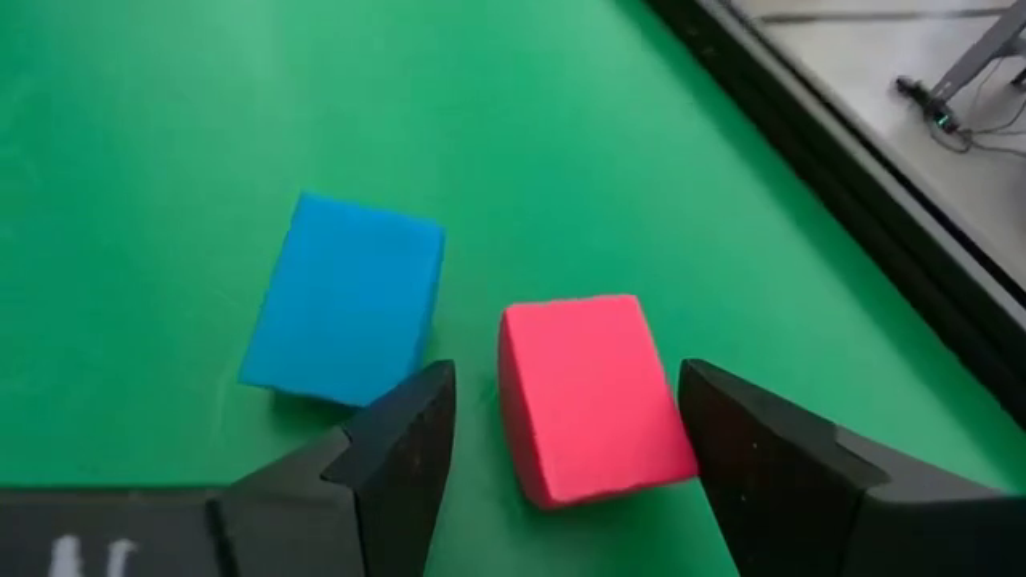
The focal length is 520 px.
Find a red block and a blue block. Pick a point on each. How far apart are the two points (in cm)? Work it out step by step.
Red block: at (592, 398), depth: about 9.5 cm
Blue block: at (347, 300), depth: about 9.8 cm
Difference across the image: about 4.9 cm
Depth difference = 9.8 - 9.5 = 0.3 cm
Distance = sqrt(difference across the image^2 + depth difference^2) = sqrt(4.9^2 + 0.3^2) = 4.9 cm
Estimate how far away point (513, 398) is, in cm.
10.2
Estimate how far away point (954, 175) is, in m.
1.706
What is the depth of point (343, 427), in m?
0.073
